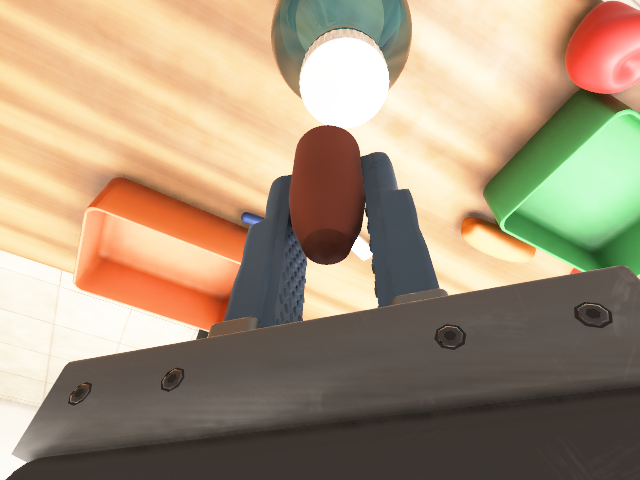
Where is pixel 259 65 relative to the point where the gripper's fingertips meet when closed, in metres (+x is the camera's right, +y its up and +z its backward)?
(-0.053, 0.114, -0.144)

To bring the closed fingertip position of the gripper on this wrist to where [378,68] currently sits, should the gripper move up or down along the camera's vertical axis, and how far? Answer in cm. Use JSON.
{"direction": "up", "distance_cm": 5.2}

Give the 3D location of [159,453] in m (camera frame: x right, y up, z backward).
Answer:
(-0.025, -0.034, -0.060)

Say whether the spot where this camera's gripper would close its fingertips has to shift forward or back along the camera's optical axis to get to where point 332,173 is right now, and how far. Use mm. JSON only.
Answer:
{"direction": "back", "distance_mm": 35}

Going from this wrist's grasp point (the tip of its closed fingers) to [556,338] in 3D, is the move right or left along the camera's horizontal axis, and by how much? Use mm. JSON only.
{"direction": "right", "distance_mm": 29}

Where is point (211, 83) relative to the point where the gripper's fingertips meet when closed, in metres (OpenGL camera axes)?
(-0.093, 0.104, -0.154)

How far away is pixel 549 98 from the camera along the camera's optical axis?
1.008 ft

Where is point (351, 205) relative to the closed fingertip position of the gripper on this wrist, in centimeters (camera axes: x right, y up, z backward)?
(0.4, -1.2, 4.0)

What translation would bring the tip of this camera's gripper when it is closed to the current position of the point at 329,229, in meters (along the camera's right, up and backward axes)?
(-0.003, -0.019, 0.047)

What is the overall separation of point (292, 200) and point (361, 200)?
22 millimetres

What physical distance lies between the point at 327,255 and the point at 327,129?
0.057 m

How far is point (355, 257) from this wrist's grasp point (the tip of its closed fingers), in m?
0.277

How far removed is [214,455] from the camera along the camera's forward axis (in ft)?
0.186

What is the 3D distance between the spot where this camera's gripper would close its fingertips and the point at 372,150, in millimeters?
201

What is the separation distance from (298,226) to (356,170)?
0.030 metres

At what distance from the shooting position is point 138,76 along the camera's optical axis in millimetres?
304

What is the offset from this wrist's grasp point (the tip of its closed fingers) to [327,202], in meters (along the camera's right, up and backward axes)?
(-0.003, -0.011, 0.043)

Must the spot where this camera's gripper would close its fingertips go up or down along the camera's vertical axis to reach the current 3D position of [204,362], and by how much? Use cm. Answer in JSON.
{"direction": "down", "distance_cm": 4.5}

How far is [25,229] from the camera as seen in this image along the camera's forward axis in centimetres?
41.0

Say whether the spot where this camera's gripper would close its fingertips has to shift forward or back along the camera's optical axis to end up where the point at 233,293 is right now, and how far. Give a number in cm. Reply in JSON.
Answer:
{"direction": "back", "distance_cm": 4.9}
